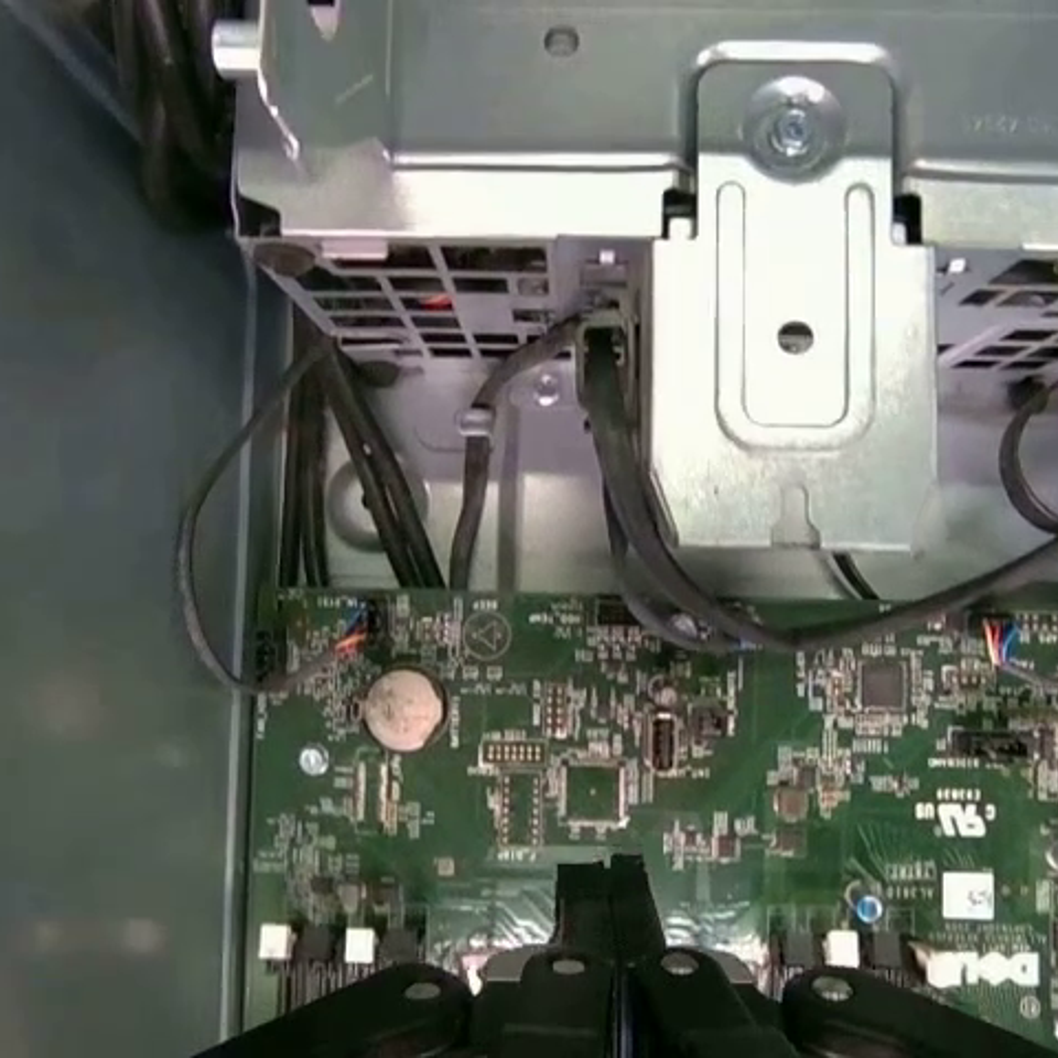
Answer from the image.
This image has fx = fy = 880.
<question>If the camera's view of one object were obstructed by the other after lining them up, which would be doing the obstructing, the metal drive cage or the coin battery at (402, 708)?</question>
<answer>the metal drive cage</answer>
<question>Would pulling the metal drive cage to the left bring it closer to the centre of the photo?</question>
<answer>yes</answer>
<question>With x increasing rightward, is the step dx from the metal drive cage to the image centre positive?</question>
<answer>no</answer>
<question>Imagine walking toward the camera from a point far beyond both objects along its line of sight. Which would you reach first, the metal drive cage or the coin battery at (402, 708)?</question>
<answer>the coin battery</answer>
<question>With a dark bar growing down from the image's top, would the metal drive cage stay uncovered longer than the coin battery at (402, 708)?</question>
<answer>no</answer>
